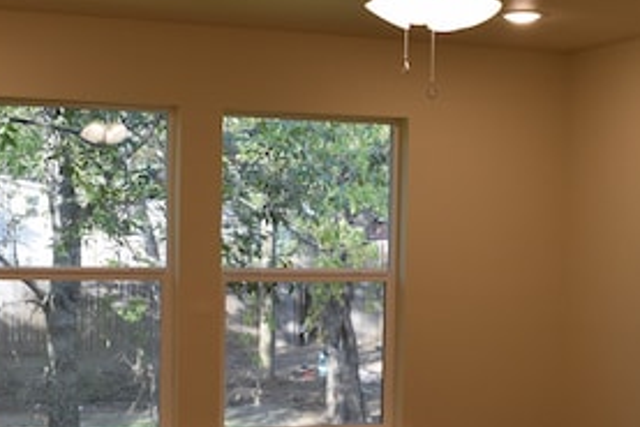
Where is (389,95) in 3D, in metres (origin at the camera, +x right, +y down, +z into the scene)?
(0.30, -0.50, 5.06)

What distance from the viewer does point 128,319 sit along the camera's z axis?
4814mm

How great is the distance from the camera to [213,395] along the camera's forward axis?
4810mm

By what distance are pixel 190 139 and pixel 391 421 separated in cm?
153

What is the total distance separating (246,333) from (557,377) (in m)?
1.48

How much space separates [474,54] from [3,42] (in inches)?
78.4

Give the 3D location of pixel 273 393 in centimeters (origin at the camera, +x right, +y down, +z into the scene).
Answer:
(-20, 78, 502)

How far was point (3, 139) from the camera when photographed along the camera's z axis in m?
4.67

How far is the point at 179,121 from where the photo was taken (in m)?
4.79

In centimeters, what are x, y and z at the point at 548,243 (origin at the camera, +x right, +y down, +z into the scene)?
(104, 14, 534)

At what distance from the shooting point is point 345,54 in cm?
499

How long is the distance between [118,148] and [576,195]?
2.04 meters

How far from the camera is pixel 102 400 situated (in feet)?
15.6

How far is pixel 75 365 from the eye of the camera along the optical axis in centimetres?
473

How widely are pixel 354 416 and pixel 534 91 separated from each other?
5.46ft

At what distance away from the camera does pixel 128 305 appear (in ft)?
15.8

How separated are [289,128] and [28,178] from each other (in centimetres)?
111

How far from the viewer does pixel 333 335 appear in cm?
513
